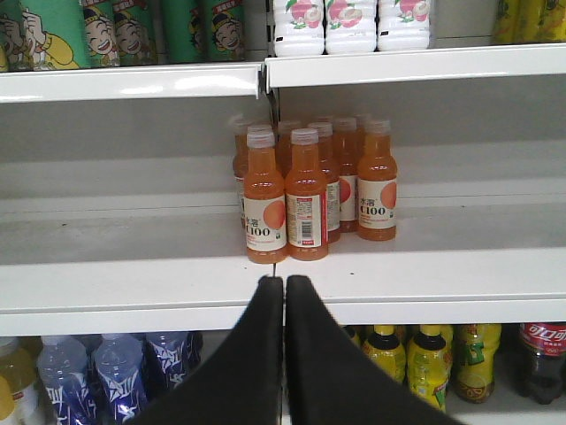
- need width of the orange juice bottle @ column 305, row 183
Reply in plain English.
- My estimate is 5.7 centimeters.
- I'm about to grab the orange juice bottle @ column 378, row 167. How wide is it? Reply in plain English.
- That'd be about 5.9 centimeters.
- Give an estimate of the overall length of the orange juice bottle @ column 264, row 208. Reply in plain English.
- Maybe 19.9 centimeters.
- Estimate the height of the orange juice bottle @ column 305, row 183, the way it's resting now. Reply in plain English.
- It's 18.8 centimeters tall.
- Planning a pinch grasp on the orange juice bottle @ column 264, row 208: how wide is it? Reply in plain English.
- Around 5.8 centimeters across.
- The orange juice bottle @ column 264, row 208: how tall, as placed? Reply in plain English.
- Its top is 18.9 centimeters up.
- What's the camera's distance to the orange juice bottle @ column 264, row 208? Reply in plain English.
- The camera is 63.3 centimeters from the orange juice bottle @ column 264, row 208.
